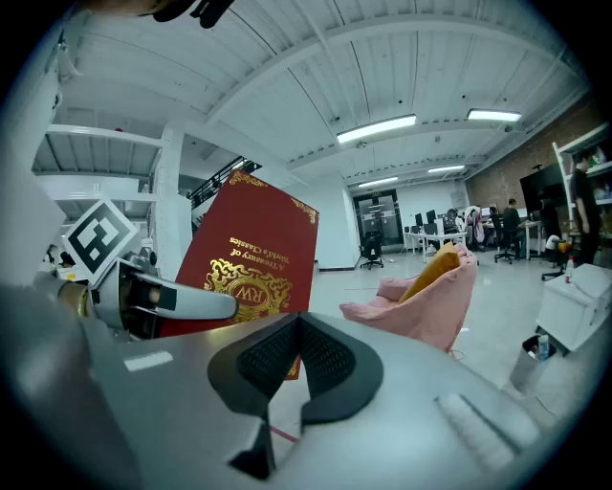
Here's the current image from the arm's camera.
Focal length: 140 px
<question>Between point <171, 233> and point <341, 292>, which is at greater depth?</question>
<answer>point <341, 292></answer>
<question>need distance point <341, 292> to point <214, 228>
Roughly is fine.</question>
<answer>approximately 9 feet</answer>
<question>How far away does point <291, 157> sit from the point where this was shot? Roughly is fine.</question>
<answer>approximately 10 feet</answer>
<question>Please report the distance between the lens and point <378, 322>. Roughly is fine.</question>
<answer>approximately 2 feet</answer>
